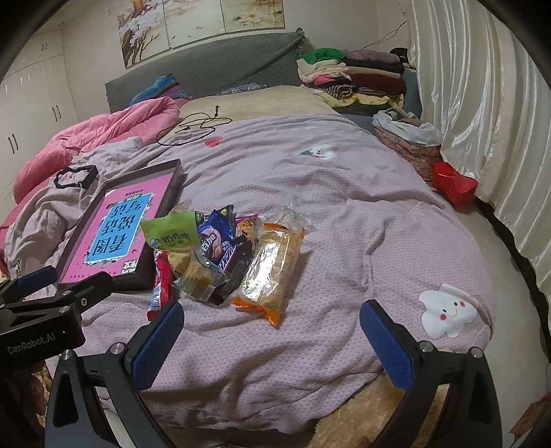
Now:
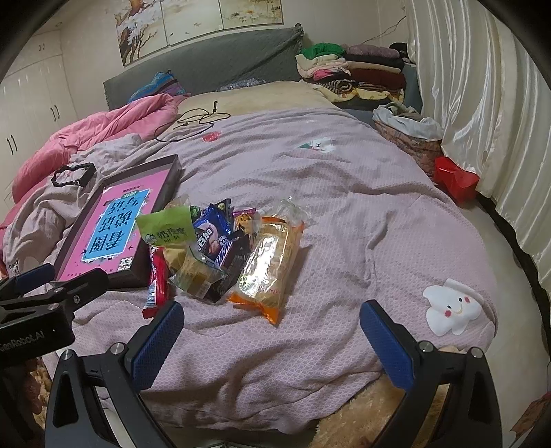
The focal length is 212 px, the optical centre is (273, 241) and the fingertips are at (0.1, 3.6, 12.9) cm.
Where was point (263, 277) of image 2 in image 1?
[265, 281]
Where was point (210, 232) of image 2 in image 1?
[214, 238]
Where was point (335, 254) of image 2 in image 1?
[334, 260]
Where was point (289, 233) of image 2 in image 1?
[290, 240]
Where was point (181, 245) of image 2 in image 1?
[185, 249]
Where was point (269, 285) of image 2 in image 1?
[271, 289]
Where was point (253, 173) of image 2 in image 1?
[254, 180]
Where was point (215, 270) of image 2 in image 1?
[218, 274]
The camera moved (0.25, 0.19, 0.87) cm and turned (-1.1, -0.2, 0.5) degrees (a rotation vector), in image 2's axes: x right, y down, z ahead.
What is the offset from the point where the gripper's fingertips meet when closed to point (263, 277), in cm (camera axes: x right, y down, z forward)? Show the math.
In image 1: (265, 281)
Lens distortion: small
With the camera's turn undone = (265, 281) rotated by (1.1, 0.2, -0.5) degrees = (266, 277)
Parallax in x = 266 − 263 = 3 px, too small to triangulate
Depth by eye ≈ 18.9 cm
Right of the camera = (x − centre x) × depth ÷ focal length = (263 − 273) × 18.9 ÷ 212 = -0.9 cm
Down from the camera = (y − centre y) × depth ÷ focal length = (277 − 241) × 18.9 ÷ 212 = 3.2 cm
Offset = (right, down, depth) − fingertips = (-0.9, 3.2, 18.9) − (0.1, 3.6, 12.9) = (-1.0, -0.4, 6.0) cm
Is that point where the fingertips would close? no
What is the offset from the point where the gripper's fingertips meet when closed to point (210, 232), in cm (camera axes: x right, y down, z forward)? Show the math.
In image 1: (214, 238)
Lens distortion: small
With the camera's turn undone = (214, 238) rotated by (1.1, 0.2, -0.5) degrees = (215, 234)
Parallax in x = 215 − 210 = 5 px, too small to triangulate
Depth by eye ≈ 23.6 cm
Right of the camera ≈ -7.2 cm
Down from the camera ≈ -1.0 cm
Offset = (right, down, depth) − fingertips = (-7.2, -1.0, 23.6) − (0.1, 3.6, 12.9) = (-7.3, -4.6, 10.7) cm
Is that point where the fingertips would close? no
